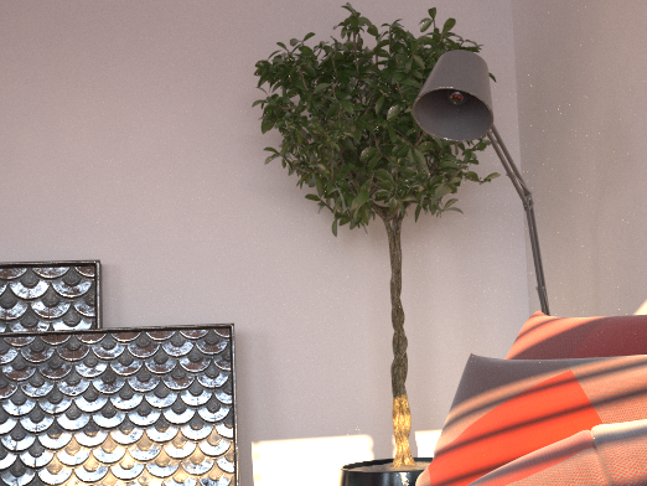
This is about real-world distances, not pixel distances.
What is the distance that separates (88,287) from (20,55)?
833 mm

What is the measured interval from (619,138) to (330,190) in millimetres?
890

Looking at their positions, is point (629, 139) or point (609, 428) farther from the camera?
point (629, 139)

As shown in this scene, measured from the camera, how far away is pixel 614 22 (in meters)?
3.10

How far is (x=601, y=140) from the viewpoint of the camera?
3217mm

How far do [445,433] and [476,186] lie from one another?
224cm

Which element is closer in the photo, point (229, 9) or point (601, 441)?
point (601, 441)

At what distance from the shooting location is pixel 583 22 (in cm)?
334

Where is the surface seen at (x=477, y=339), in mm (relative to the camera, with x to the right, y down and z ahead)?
(554, 345, 3913)

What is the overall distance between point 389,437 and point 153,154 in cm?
128

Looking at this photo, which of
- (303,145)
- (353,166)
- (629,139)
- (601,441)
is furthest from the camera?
(303,145)

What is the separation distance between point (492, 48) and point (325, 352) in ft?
4.20

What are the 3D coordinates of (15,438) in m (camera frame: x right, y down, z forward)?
(-0.94, 0.60, 3.49)

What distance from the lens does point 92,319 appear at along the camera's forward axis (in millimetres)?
3662

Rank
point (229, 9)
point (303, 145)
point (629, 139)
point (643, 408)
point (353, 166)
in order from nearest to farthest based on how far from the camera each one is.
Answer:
point (643, 408), point (629, 139), point (353, 166), point (303, 145), point (229, 9)

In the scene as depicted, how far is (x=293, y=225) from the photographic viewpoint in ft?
12.7

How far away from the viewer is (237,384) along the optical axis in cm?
379

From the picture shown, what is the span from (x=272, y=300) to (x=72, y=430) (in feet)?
2.57

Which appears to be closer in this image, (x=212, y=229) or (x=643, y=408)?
(x=643, y=408)

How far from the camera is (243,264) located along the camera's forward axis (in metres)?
3.83

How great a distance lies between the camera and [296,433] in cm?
380

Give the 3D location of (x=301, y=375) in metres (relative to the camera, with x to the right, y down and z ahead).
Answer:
(-0.07, 0.46, 3.82)

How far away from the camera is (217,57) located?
12.8ft
